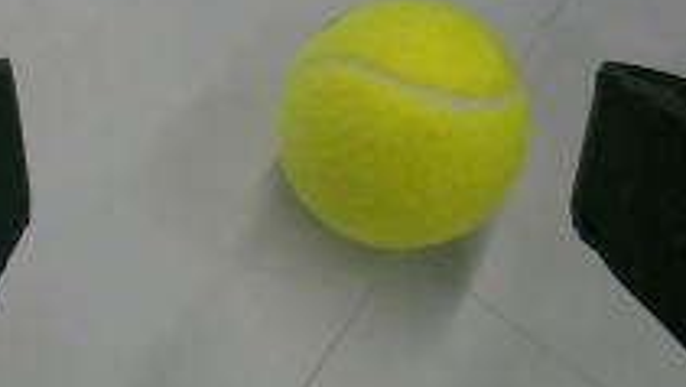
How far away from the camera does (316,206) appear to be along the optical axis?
0.602ft

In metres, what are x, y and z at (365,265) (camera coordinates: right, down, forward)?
(0.006, 0.021, 0.209)

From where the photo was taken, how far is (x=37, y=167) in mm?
192

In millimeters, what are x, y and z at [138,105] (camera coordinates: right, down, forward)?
(-64, -27, 213)

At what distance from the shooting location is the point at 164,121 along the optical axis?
213 mm

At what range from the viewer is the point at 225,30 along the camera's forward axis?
0.239 meters

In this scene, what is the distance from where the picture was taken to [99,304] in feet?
0.586

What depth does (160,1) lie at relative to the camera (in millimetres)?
237

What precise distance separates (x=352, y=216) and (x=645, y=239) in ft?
0.297

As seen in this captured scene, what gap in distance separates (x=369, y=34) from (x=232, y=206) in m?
0.067

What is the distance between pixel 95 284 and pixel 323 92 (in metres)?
0.078

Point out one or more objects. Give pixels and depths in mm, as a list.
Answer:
- ball (404, 118): 164 mm

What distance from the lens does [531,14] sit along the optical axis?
0.292 meters

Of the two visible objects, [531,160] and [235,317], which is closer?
[235,317]

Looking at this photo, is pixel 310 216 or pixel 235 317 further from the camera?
pixel 310 216

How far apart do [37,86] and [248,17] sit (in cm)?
7.8

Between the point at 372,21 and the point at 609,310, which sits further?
the point at 609,310

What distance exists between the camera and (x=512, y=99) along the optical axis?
177mm
